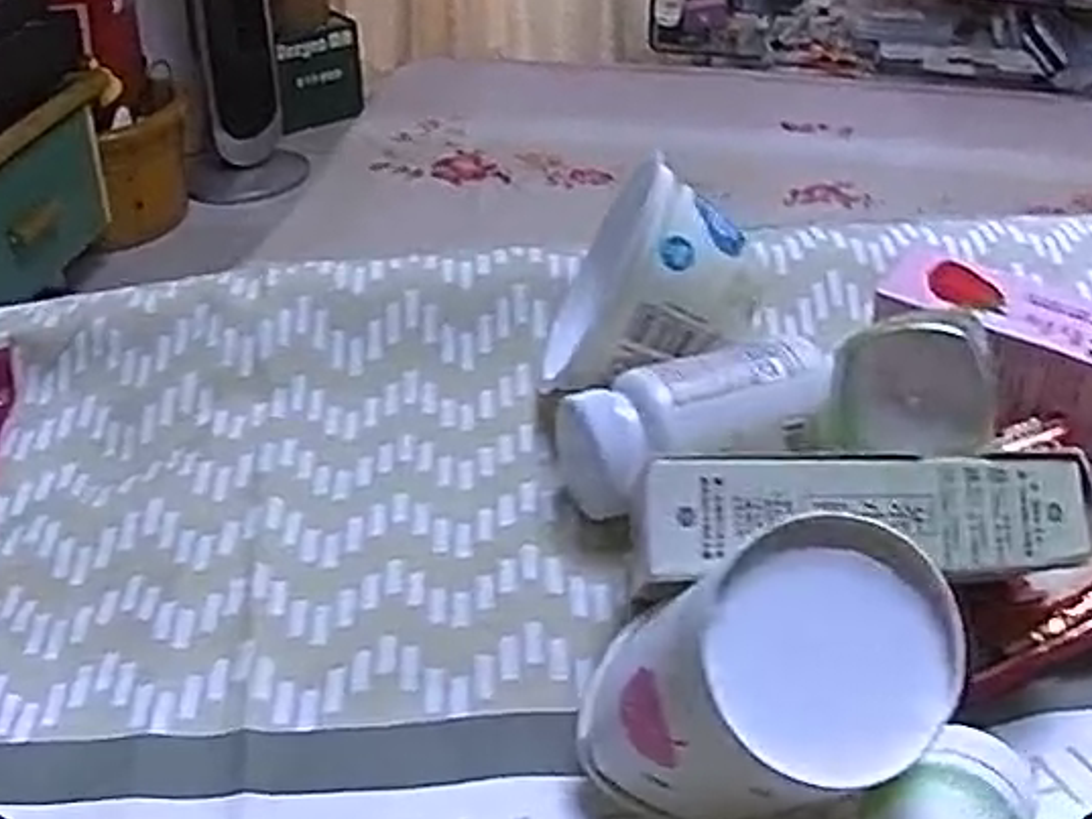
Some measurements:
- Which side of the frame should the arm head for if it wants to avoid the paper cup: right or left?
= left
- What sign is the pink box at (1070,342)'s horizontal offset from centre if leftward counts as positive, negative or positive?
= negative
